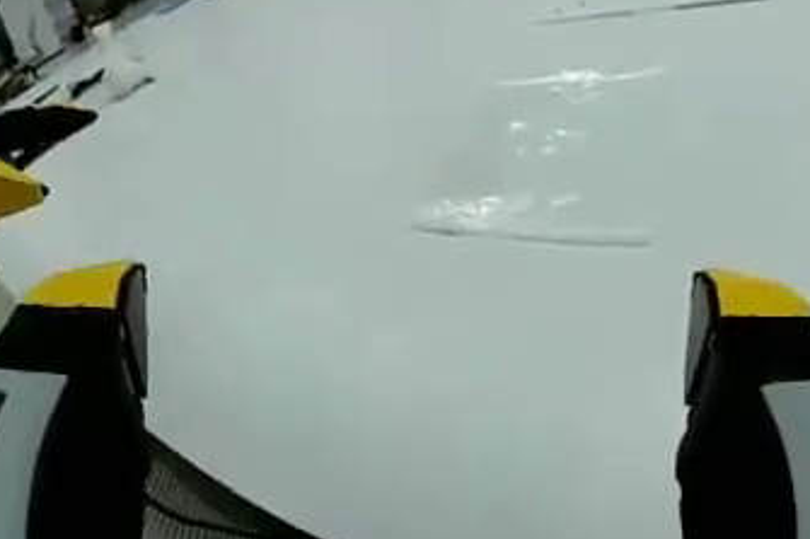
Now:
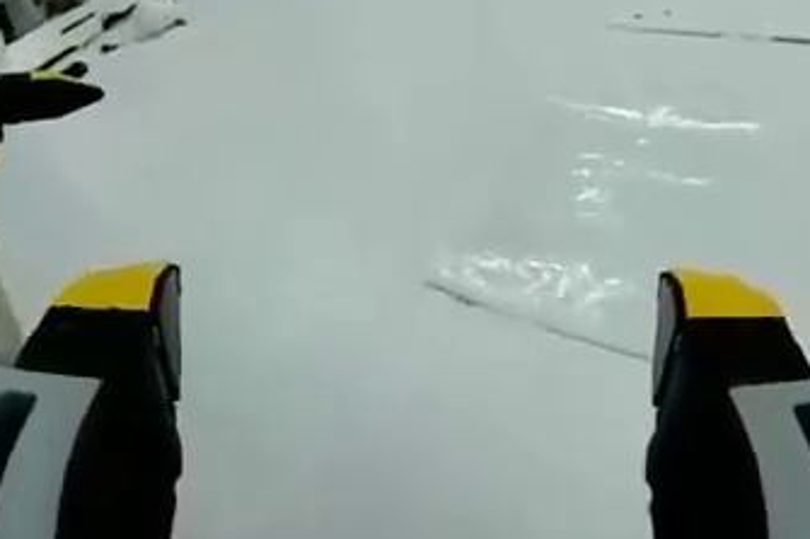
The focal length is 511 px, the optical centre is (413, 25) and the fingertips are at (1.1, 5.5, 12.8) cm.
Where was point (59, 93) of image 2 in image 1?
[63, 118]
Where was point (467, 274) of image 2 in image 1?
[444, 216]
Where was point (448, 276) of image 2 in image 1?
[428, 220]
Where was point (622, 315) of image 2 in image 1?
[582, 222]
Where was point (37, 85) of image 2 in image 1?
[42, 114]
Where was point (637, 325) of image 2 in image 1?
[596, 226]
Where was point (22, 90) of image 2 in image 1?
[30, 121]
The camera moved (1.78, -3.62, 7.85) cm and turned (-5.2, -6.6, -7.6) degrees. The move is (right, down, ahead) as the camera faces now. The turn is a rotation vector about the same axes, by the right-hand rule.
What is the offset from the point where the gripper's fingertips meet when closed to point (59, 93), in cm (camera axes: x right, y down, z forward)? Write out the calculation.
Match in image 1: (63, 118)
Lens distortion: too large to triangulate
Estimated depth ≈ 25.0 cm
Right of the camera ≈ -21.2 cm
Down from the camera ≈ 4.1 cm
From the fingertips = (right, down, depth) - fingertips = (-21.2, 4.1, 25.0) - (1.1, 5.5, 12.8) = (-22.3, -1.4, 12.2) cm
Between the fingers? no
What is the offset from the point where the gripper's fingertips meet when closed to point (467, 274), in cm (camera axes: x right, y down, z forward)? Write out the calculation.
Match in image 1: (444, 216)
Lens distortion: too large to triangulate
Estimated depth ≈ 27.8 cm
Right of the camera ≈ 3.2 cm
Down from the camera ≈ 14.9 cm
From the fingertips = (right, down, depth) - fingertips = (3.2, 14.9, 27.8) - (1.1, 5.5, 12.8) = (2.1, 9.4, 15.0) cm
Between the fingers? no
